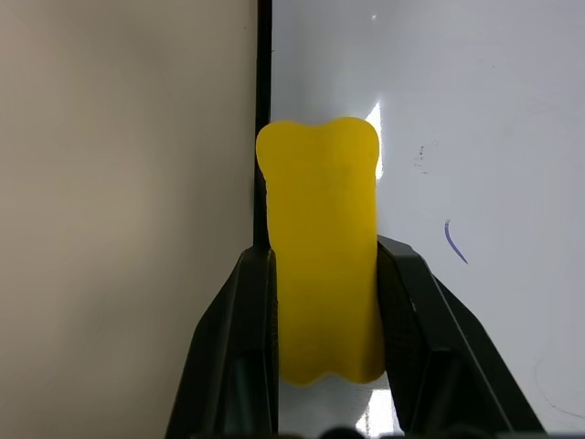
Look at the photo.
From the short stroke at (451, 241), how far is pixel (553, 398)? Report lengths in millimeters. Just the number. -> 56
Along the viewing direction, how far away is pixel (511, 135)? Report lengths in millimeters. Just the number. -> 117
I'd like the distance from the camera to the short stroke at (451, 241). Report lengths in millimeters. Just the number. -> 114
